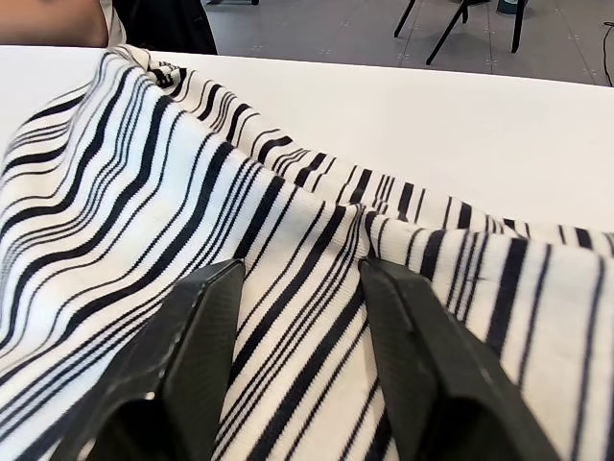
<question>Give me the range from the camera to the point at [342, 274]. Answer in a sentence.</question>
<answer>Measured from the camera, the point at [342, 274] is 4 inches away.</answer>
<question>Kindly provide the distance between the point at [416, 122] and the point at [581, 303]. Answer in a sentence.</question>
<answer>The vector from the point at [416, 122] to the point at [581, 303] has a length of 4 inches.</answer>
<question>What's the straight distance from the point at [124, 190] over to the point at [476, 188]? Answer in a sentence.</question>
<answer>The straight-line distance between the point at [124, 190] and the point at [476, 188] is 6 inches.</answer>
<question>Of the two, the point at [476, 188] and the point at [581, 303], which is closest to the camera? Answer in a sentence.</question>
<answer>Comparing how far the point at [476, 188] and the point at [581, 303] are from the camera, the nearer is the point at [581, 303].</answer>
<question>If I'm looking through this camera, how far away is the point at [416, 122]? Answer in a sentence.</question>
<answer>From the viewpoint of this photo, the point at [416, 122] is 6 inches away.</answer>
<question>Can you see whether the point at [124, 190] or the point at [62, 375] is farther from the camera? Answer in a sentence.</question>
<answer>Comparing how far the point at [124, 190] and the point at [62, 375] are from the camera, the farther is the point at [124, 190].</answer>
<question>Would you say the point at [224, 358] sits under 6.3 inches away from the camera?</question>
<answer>Yes</answer>
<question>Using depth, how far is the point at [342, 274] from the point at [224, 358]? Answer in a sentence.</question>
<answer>The direct distance between the point at [342, 274] and the point at [224, 358] works out to 2 inches.</answer>
